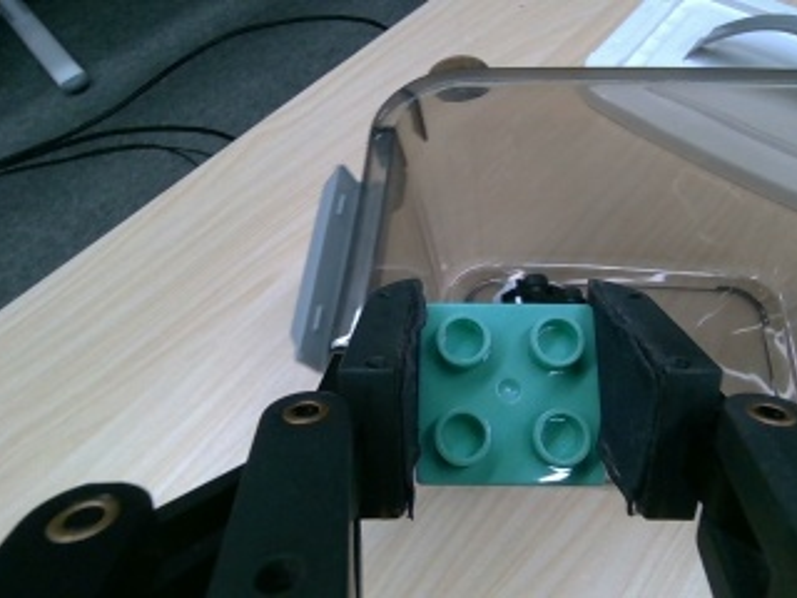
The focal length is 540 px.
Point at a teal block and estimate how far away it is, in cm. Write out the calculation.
Pixel: (506, 372)
Opposite edges: (510, 305), (510, 484)
Span in pixels = 484 - 305 = 179 px
Real span: about 3.1 cm
Depth = focal length * real span / span in pixels = 540 * 3.1 / 179 = 9.4 cm
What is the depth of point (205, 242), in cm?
35.4
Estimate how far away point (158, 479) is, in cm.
28.4
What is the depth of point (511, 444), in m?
0.09
